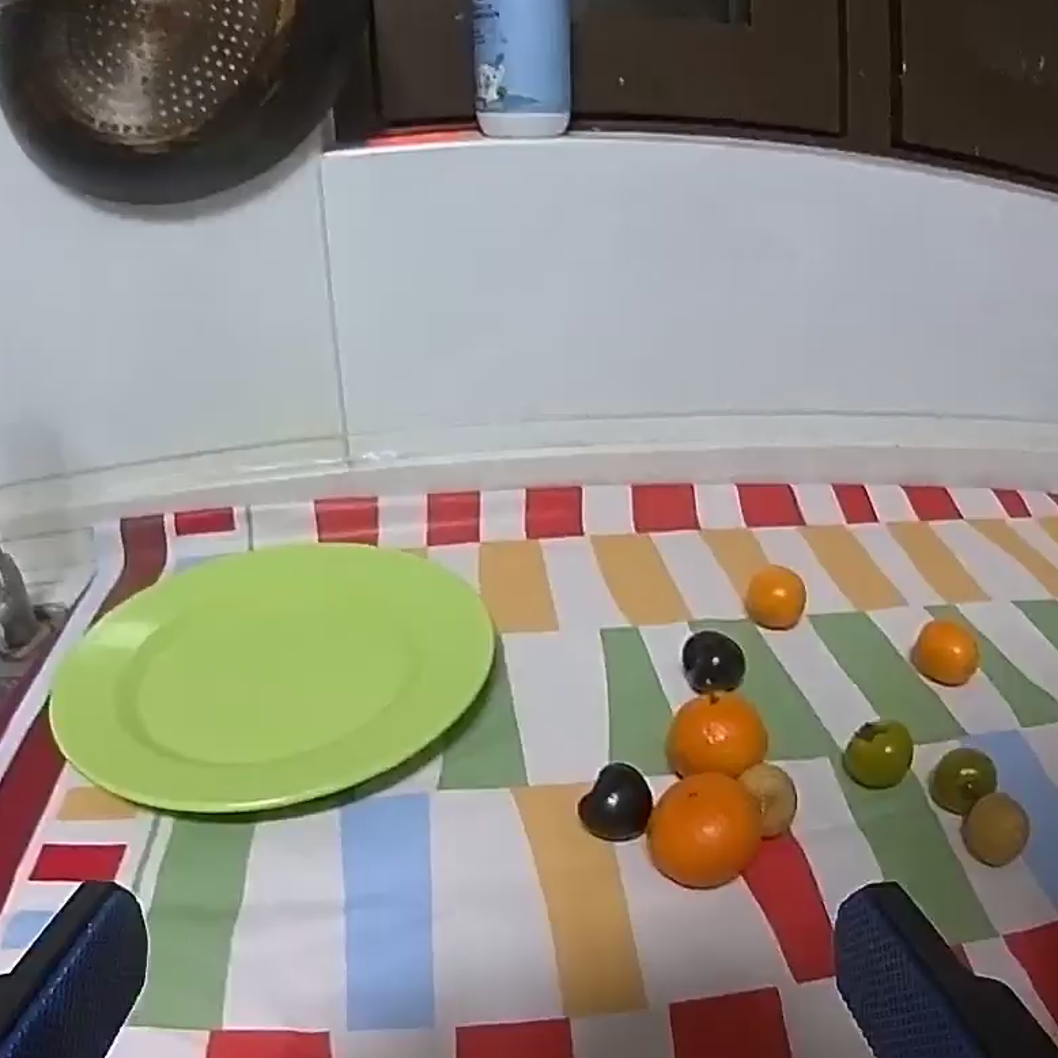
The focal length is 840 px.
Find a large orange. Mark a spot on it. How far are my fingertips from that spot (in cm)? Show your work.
Where the fingertips would meet: at (487, 868), depth: about 13.1 cm
Large orange: at (706, 828), depth: about 27.3 cm
Ahead = object depth - fingertip depth = 27.3 - 13.1 = 14.2 cm
Right of the fingertips: about 7.4 cm
Down from the fingertips: about 2.6 cm
Distance = sqrt(ahead^2 + right^2 + down^2) = sqrt(14.2^2 + 7.4^2 + 2.6^2) = 16.2 cm
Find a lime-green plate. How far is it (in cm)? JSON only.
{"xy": [253, 680], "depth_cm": 39.6}
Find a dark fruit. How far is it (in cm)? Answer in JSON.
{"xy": [616, 809], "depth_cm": 29.8}
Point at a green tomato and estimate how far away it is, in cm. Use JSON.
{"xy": [880, 755], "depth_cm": 30.9}
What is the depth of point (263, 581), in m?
0.463
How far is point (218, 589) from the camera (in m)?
0.456
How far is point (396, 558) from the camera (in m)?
0.465
